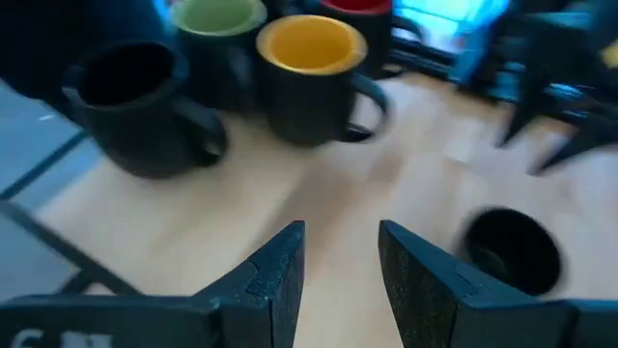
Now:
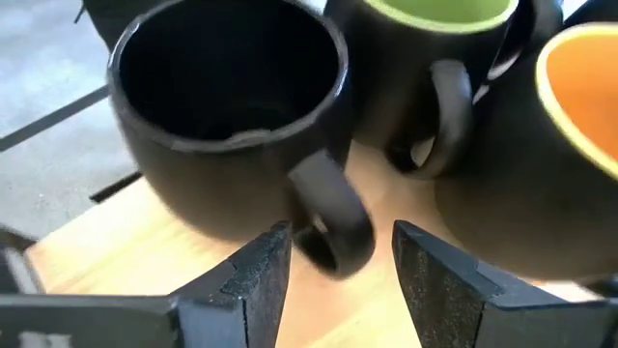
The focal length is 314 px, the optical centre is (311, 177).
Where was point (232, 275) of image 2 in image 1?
on the gripper
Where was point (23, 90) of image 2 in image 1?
out of view
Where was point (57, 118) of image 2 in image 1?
out of view
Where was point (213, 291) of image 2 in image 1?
on the gripper
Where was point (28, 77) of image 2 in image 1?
out of view
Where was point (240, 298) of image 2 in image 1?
on the gripper
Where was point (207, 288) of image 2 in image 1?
on the gripper
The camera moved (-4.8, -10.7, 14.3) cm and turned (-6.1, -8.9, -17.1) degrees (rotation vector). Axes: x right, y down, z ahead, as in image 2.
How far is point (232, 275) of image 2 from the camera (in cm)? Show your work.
In image 1: it moves with the camera, so can't triangulate
Depth by eye ≈ 6.5 cm
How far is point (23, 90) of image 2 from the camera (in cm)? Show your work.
In image 1: out of view, so can't triangulate
Depth by eye ≈ 130.1 cm
